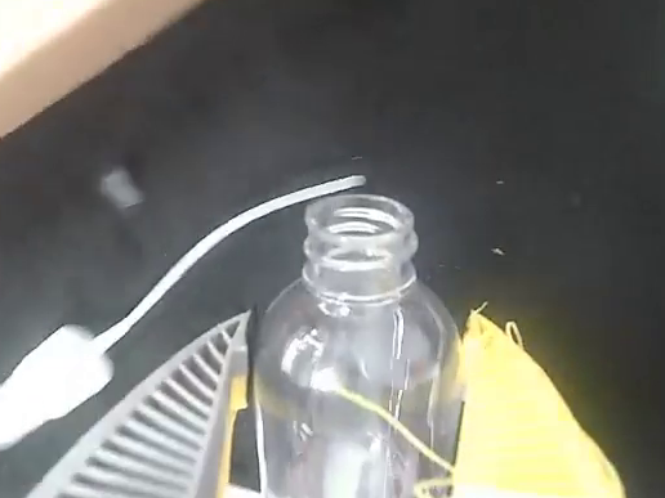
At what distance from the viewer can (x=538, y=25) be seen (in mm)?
183

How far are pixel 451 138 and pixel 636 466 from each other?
13.1cm

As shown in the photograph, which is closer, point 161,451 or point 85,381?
point 161,451

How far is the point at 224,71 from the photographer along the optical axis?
0.197 metres

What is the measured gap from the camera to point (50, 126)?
20.6 cm

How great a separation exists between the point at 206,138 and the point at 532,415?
0.145 meters

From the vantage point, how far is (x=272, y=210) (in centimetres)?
20.2

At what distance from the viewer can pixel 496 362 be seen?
0.115 m

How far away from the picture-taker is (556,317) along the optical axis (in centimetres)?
19.6

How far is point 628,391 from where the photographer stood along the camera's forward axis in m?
0.196

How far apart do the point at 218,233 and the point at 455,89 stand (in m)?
0.094

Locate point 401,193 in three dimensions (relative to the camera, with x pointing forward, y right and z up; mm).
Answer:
(196, 23, 19)

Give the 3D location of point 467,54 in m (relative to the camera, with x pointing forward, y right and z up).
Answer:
(0.187, 0.043, 0.063)

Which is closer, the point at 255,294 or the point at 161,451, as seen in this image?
the point at 161,451

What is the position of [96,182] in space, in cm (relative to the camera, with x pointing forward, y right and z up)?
(20.8, -8.3, 2.4)

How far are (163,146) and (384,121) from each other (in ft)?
0.252

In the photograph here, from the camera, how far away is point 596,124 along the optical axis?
0.185 m

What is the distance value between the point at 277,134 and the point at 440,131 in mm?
54

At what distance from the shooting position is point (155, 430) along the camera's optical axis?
0.095m

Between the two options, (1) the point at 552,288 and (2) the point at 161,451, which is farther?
(1) the point at 552,288

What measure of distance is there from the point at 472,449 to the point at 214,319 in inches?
5.29
